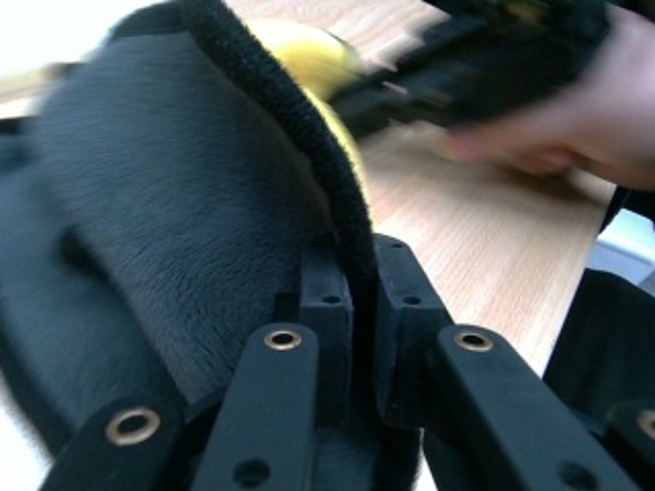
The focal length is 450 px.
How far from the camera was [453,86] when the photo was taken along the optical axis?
0.20 m

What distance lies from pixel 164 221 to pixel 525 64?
0.16m

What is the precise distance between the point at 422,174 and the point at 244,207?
0.16 meters

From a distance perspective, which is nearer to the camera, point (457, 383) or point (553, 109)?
point (457, 383)

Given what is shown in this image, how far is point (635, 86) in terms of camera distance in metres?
0.20

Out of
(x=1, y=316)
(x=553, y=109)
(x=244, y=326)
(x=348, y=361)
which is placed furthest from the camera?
(x=553, y=109)

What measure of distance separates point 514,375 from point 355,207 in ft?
0.15

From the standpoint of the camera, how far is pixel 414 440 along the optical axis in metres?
0.09

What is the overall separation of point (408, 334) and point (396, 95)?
0.17 m

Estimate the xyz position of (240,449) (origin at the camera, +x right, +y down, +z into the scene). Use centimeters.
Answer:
(-1.0, 2.2, 4.9)

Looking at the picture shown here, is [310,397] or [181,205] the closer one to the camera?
[310,397]

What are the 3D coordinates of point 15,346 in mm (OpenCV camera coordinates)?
(-90, 29, 124)

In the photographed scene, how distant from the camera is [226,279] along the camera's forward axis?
11.2 cm

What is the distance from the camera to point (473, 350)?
0.224ft

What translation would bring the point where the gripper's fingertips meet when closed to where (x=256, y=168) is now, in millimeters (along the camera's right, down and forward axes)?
(-24, -22, 4)

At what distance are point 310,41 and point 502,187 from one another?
5.55 inches

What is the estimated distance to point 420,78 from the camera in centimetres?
21.4

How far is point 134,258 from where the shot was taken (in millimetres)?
116

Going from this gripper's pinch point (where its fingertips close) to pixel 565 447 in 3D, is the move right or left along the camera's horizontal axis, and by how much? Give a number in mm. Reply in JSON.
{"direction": "right", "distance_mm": 21}

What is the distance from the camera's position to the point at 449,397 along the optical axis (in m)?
0.07

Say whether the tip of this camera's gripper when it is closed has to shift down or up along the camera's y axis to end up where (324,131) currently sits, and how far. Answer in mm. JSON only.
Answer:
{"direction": "up", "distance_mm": 25}

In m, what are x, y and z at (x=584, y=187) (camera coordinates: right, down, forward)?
(0.168, -0.038, 0.297)

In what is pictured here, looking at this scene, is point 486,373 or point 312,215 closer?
point 486,373

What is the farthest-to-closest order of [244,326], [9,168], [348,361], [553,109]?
1. [553,109]
2. [9,168]
3. [244,326]
4. [348,361]

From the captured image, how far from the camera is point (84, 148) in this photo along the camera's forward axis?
0.13 meters

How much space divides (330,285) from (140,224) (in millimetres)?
64

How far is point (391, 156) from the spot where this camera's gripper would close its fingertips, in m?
0.17
